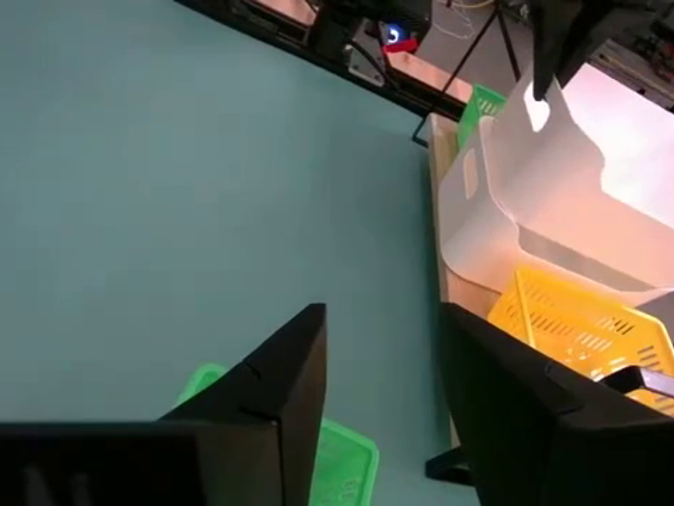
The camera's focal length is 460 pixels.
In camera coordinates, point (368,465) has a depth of 10.1 inches.
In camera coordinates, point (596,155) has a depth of 11.0 inches.
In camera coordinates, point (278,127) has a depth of 18.6 inches.
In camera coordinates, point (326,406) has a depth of 12.5 inches.
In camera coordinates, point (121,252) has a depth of 12.8 inches.
